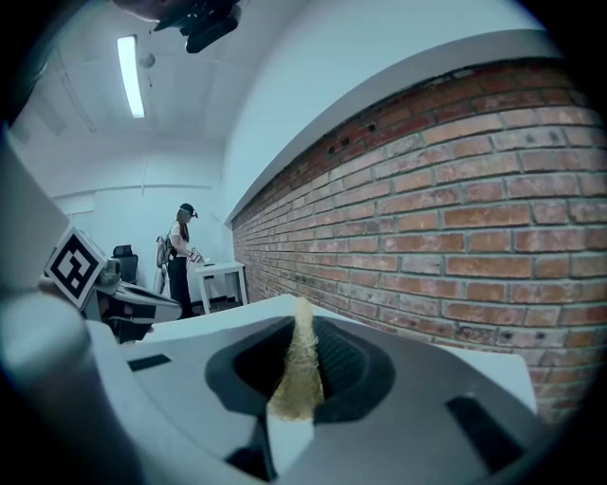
Measure point (339, 311) to the point at (298, 379), straight line. (Unit: m) Answer in JSON. Answer: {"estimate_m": 0.54}
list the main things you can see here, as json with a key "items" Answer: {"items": ["brick wall", "person", "white table", "ceiling light", "black and white marker", "grey surface with a dark opening", "pale yellowish tapered object"]}
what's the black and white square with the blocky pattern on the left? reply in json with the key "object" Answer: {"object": "fiducial marker"}
What's the distance from my viewpoint to point (339, 311)? (Unit: m) Answer in JSON. Answer: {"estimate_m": 0.56}
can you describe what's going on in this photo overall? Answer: it's a wide fisheye view of a white-walled room with a long brick wall on the right. someone in a dark cap stands at a white table in the background, and a ceiling light is on overhead. up close there's a grey surface with a dark opening and a pale yellowish, tapered thing in front of it.
Say which is more distant from the camera: point (306, 316) or the point at (298, 379). Answer in JSON. Answer: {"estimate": "point (306, 316)"}
Of the two, point (274, 205) and point (232, 243), which is closest to the camera? Answer in JSON. Answer: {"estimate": "point (274, 205)"}
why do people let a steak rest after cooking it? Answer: resting helps the meat hold onto its juices, so less runs out when you cut it.
